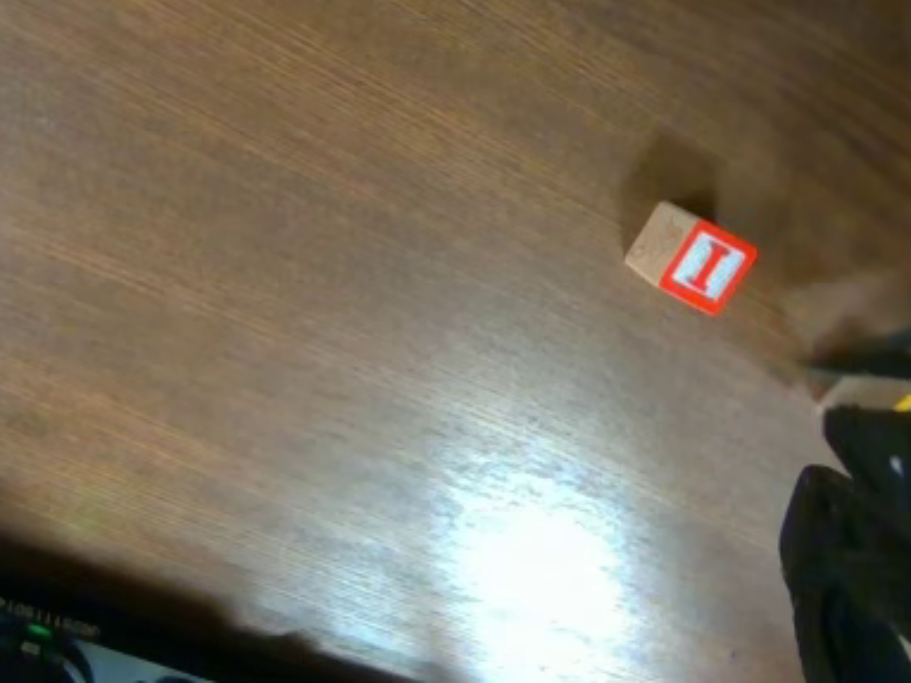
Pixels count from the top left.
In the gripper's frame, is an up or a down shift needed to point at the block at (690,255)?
It's down.
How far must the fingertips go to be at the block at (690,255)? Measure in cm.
Looks like 23.8 cm.
